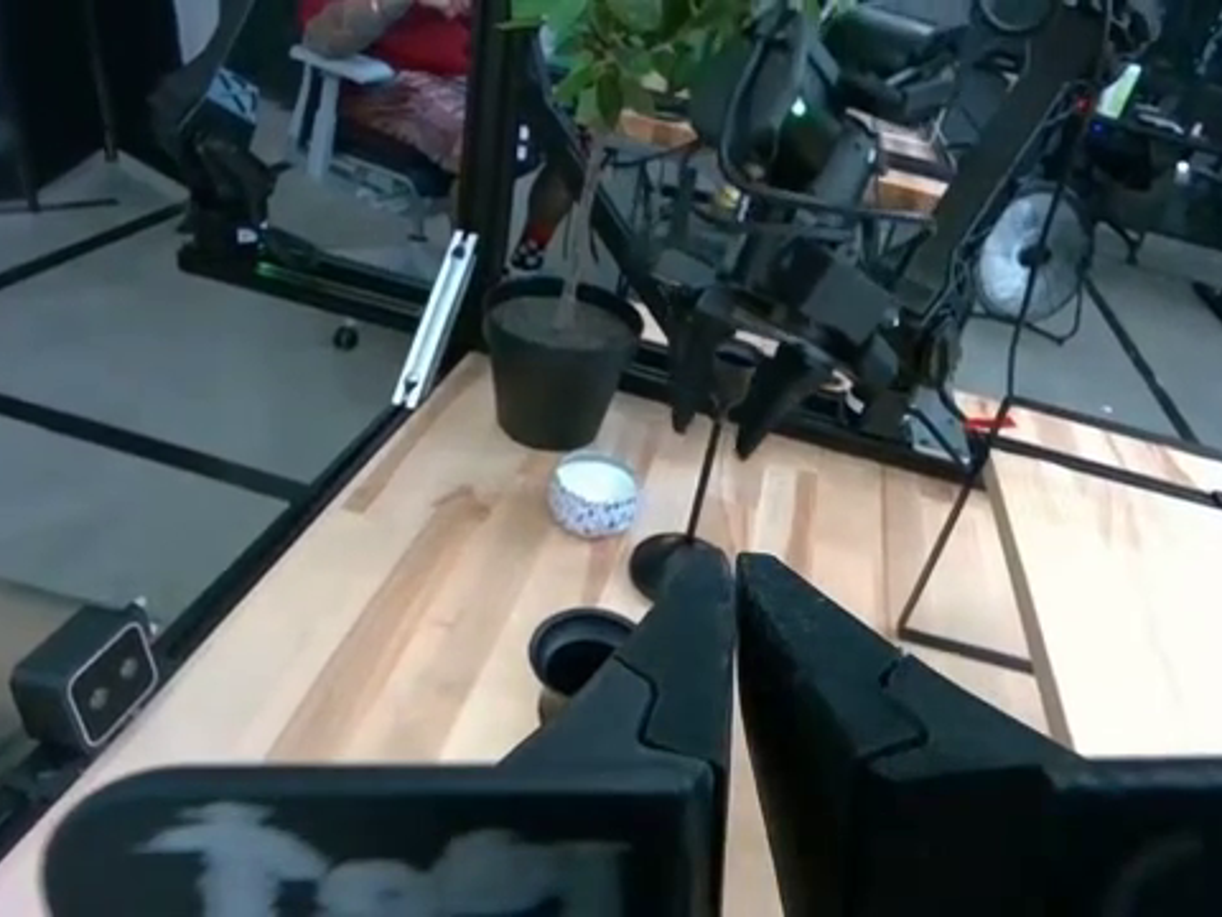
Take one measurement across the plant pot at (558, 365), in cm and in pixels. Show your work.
Physical span ≈ 9.5 cm
Edge pixels: (489, 350), (618, 380)
Span in the image = √((618 − 489)² + (380 − 350)²) = 132 px
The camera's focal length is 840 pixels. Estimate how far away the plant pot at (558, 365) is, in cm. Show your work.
Depth = focal length × physical span ÷ span in the image = 840 × 9.5 ÷ 132 = 60.5 cm
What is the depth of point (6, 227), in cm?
241.8
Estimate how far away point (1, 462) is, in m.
1.67
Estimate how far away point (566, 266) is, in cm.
60.4
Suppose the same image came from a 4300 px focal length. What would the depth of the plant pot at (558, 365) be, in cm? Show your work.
Depth = focal length × physical span ÷ span in the image = 4300 × 9.5 ÷ 132 = 309.5 cm
